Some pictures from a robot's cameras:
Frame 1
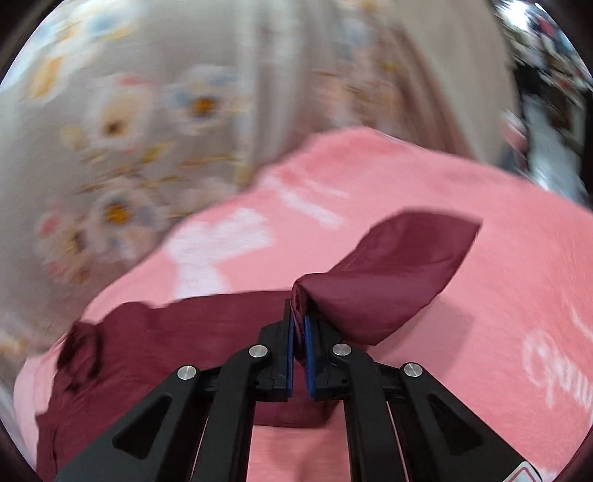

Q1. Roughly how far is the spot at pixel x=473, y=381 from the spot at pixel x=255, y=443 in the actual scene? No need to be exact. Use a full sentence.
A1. distance from the spot at pixel x=473, y=381 to the spot at pixel x=255, y=443 is roughly 18 centimetres

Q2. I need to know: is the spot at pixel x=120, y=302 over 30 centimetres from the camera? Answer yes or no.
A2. yes

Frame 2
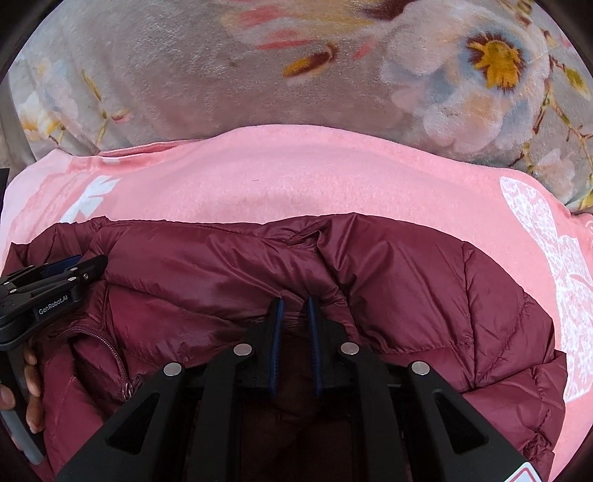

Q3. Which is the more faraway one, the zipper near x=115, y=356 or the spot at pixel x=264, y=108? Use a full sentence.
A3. Of the pair the zipper near x=115, y=356 and the spot at pixel x=264, y=108, the one farther out is the spot at pixel x=264, y=108.

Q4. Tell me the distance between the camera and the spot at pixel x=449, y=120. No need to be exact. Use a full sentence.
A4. The camera's distance to the spot at pixel x=449, y=120 comes out to 18 centimetres.

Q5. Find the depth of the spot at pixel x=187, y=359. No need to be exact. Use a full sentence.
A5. From the viewpoint of this photo, the spot at pixel x=187, y=359 is 10 centimetres away.

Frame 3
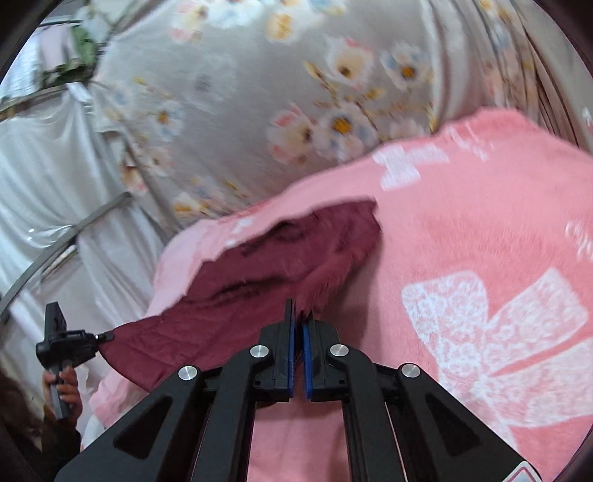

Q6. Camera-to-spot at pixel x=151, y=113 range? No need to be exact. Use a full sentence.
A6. The estimated depth of the spot at pixel x=151, y=113 from the camera is 63 centimetres.

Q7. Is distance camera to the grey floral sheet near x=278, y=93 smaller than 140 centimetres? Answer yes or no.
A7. yes

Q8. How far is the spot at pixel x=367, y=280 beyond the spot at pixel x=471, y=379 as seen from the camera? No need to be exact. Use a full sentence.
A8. The extra depth of the spot at pixel x=367, y=280 over the spot at pixel x=471, y=379 is 19 centimetres.

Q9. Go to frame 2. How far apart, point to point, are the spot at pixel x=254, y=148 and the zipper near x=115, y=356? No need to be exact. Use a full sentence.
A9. distance from the spot at pixel x=254, y=148 to the zipper near x=115, y=356 is roughly 21 centimetres

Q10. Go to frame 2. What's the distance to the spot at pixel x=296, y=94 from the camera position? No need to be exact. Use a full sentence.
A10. The estimated depth of the spot at pixel x=296, y=94 from the camera is 19 centimetres.

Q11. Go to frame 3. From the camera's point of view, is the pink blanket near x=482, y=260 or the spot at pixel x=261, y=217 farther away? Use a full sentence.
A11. Comparing how far the spot at pixel x=261, y=217 and the pink blanket near x=482, y=260 are from the camera, the farther is the spot at pixel x=261, y=217.

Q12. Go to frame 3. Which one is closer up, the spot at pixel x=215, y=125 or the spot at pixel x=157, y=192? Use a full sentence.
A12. Between the spot at pixel x=215, y=125 and the spot at pixel x=157, y=192, the one closer to the camera is the spot at pixel x=215, y=125.

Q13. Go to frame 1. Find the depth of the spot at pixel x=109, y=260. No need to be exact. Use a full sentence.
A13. The spot at pixel x=109, y=260 lies at roughly 44 centimetres from the camera.

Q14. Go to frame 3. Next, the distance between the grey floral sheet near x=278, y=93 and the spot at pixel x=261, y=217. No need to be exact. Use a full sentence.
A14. The real-world distance between the grey floral sheet near x=278, y=93 and the spot at pixel x=261, y=217 is approximately 45 centimetres.

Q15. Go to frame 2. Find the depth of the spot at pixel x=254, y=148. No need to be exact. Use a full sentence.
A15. Along the camera's viewing axis, the spot at pixel x=254, y=148 is 21 centimetres out.

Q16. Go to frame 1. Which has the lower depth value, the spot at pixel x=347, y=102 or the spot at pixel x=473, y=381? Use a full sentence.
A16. When the spot at pixel x=347, y=102 and the spot at pixel x=473, y=381 are compared by distance to the camera, the closer is the spot at pixel x=473, y=381.

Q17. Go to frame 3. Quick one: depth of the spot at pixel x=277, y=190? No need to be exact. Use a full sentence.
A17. The camera is separated from the spot at pixel x=277, y=190 by 87 centimetres.

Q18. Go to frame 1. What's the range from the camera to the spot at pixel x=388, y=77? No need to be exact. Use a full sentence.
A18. Along the camera's viewing axis, the spot at pixel x=388, y=77 is 46 centimetres out.

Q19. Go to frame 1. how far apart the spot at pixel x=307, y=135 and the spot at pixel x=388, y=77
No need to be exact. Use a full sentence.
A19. A straight line from the spot at pixel x=307, y=135 to the spot at pixel x=388, y=77 would be 30 centimetres long.

